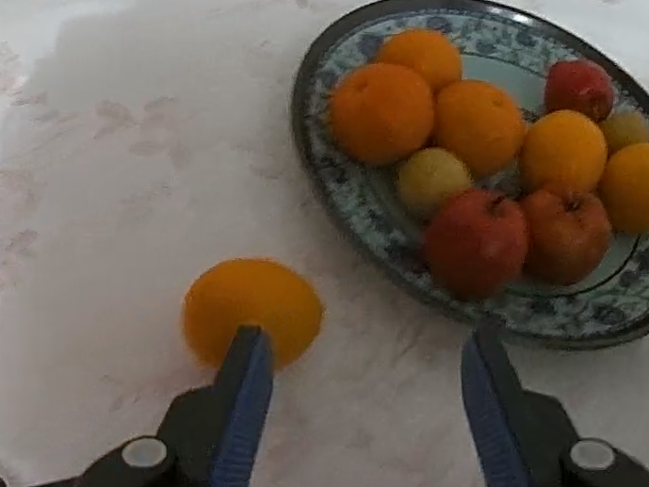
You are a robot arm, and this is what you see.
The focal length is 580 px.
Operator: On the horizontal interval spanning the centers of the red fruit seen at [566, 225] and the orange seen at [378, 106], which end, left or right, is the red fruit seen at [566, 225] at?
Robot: right
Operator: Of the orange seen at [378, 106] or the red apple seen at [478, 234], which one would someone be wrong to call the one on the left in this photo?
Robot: the red apple
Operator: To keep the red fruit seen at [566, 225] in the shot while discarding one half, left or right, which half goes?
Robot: left
